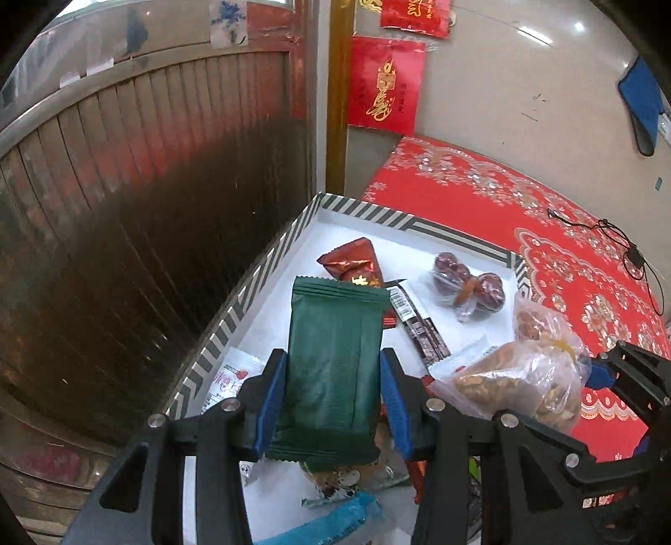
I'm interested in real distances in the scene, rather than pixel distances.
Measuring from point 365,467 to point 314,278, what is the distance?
0.110m

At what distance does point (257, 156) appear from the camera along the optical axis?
0.393 metres

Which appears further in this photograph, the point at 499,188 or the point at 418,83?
the point at 418,83

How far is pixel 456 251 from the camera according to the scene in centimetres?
23.6

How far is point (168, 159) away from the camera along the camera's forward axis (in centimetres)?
22.9

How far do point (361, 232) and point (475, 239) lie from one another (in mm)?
118

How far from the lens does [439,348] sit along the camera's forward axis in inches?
6.92

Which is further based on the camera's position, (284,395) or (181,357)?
(181,357)

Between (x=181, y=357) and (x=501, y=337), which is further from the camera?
(x=181, y=357)

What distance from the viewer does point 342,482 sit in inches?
4.22

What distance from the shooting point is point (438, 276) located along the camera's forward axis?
0.620 feet

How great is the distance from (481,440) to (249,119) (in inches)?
17.91

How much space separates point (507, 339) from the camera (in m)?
0.190

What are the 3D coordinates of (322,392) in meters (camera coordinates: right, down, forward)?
(-0.004, 0.047, 0.111)

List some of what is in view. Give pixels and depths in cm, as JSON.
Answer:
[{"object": "green snack packet", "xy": [336, 356], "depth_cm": 11.9}, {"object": "red triangular packet", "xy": [355, 264], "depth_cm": 19.1}]

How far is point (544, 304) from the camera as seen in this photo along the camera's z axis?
0.219 m

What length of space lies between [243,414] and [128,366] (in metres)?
0.298

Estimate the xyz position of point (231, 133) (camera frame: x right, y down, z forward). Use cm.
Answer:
(-14.8, -23.0, 31.1)
